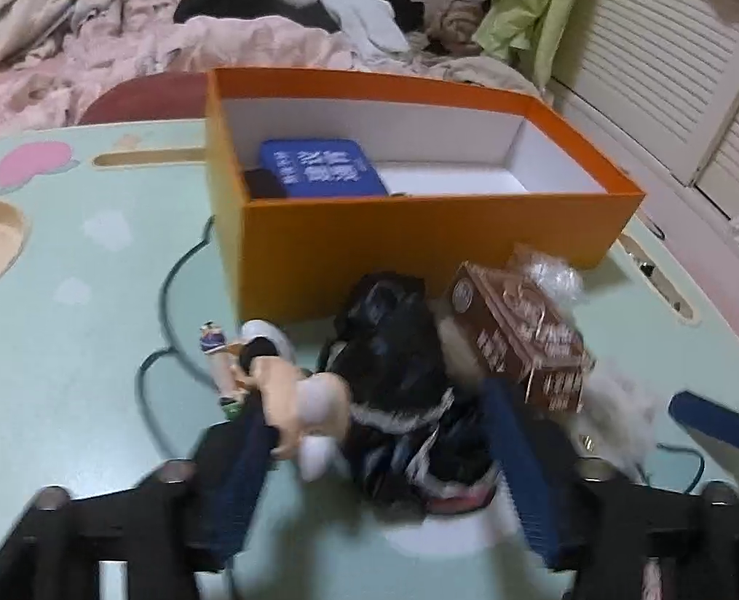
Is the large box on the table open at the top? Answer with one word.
Yes
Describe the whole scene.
A robot gripper with dark fingers reaches over a pale green table holding an open orange box with a blue item inside. In front of the box are a small figurine, a crumpled black plastic item, a small brown carton and some clear plastic wrapping. Behind the table are piles of clothes or bedding and a white louvered door.
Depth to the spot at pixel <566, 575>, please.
13.7 cm
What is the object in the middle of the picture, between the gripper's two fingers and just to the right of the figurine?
It is a crumpled, shiny black plastic bag or wrapper.
